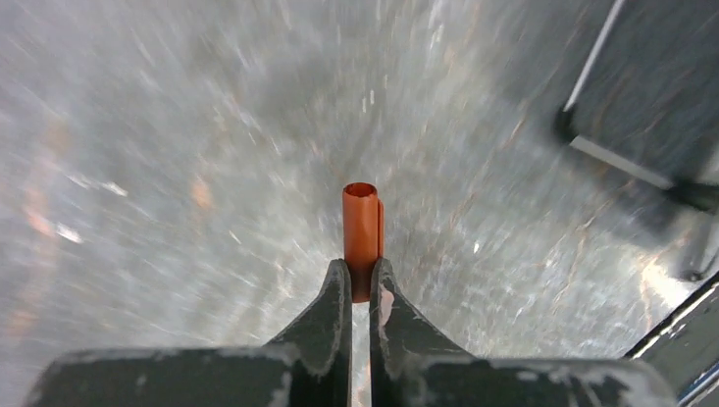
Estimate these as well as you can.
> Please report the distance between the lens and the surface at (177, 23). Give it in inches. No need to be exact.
About 11 in
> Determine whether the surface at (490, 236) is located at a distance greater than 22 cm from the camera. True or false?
True
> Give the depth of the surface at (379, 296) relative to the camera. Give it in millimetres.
About 105 mm
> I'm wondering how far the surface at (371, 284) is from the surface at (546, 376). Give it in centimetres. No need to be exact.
About 8 cm
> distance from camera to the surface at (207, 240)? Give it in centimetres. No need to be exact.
About 31 cm
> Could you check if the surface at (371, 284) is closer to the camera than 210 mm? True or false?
True
